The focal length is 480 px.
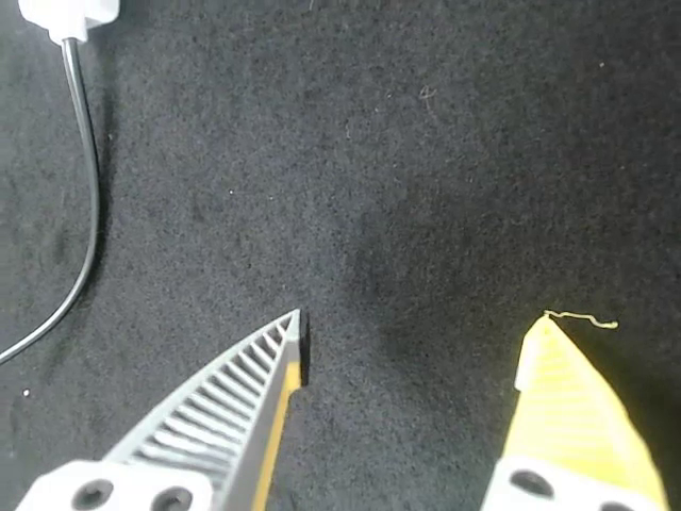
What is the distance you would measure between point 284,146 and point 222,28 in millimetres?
54

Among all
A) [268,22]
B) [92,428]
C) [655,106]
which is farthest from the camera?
[92,428]

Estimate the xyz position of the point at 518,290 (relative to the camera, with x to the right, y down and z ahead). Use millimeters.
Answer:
(53, 9, 141)

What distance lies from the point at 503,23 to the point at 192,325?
15.0 centimetres

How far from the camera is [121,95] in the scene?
0.666 feet

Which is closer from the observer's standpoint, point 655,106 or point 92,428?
point 655,106

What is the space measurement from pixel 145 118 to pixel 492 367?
0.544ft

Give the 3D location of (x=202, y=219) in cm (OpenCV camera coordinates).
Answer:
(-5.4, -1.5, 18.9)

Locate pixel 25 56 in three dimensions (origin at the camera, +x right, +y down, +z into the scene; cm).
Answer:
(-15.1, -9.7, 23.0)

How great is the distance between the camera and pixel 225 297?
0.603 feet

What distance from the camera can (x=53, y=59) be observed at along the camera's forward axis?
0.225 meters

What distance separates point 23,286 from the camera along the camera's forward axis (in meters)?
0.234

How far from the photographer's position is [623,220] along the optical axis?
0.130 meters

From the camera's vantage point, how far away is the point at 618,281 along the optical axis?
0.429 ft

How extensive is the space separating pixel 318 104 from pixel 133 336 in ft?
0.403

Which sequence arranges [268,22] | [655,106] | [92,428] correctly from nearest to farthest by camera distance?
1. [655,106]
2. [268,22]
3. [92,428]

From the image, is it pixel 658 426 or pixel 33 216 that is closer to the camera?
pixel 658 426

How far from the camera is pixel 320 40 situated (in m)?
0.166

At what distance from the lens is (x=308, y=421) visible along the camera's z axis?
0.547ft

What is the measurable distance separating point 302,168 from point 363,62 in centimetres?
4.1

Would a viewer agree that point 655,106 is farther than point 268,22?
No

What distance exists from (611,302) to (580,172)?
3.7cm

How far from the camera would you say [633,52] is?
0.419 ft
